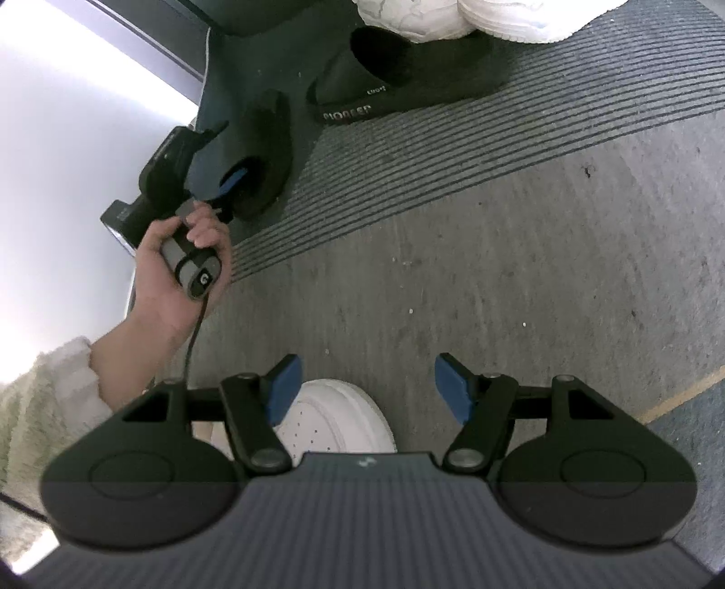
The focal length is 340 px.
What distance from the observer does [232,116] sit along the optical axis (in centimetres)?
63.1

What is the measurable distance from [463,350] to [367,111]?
29.9 cm

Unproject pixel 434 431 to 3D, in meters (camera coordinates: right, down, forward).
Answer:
(0.046, 0.107, 0.229)

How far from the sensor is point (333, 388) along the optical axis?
9.44 inches

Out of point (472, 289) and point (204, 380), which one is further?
point (204, 380)

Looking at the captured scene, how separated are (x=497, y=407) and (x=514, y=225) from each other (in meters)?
0.205

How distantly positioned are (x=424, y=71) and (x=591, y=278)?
0.288 metres

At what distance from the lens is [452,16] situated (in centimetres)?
30.6

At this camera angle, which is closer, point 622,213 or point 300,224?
point 622,213

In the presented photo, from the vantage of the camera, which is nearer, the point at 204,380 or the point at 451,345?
the point at 451,345

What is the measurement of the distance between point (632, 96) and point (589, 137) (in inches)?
3.13

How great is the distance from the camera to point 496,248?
24.9 centimetres

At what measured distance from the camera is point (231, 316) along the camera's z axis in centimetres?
40.4

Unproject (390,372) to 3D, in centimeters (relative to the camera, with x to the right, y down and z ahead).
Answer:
(1.5, 7.0, 26.4)

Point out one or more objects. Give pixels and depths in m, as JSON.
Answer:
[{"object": "ribbed mat", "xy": [520, 99], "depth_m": 0.276}, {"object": "white trainers", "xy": [458, 20], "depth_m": 0.305}, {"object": "white sneaker", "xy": [335, 421], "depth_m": 0.213}, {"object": "grey floor", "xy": [476, 271], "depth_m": 0.252}]

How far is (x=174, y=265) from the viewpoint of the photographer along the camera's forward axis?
27.8cm

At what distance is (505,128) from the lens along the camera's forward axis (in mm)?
276

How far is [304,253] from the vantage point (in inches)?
14.30
